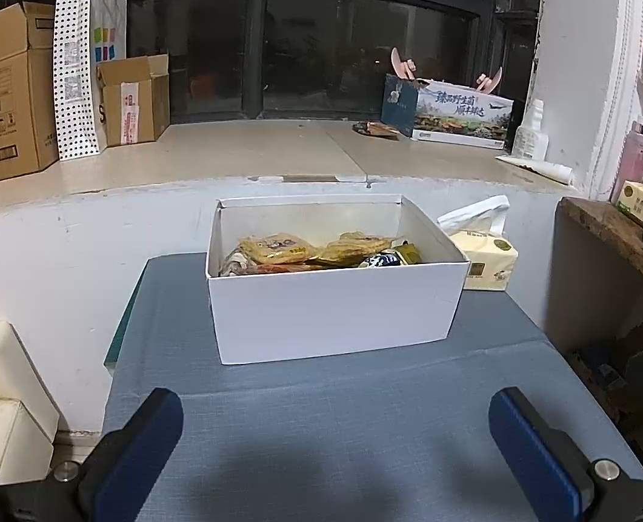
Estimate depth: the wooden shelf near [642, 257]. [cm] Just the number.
49.0

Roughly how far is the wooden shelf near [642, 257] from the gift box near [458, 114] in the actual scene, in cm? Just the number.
59.0

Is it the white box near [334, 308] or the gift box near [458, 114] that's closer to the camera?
white box

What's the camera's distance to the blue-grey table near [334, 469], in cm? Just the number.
30.2

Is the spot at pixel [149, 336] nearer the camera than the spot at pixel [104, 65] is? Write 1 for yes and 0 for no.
1

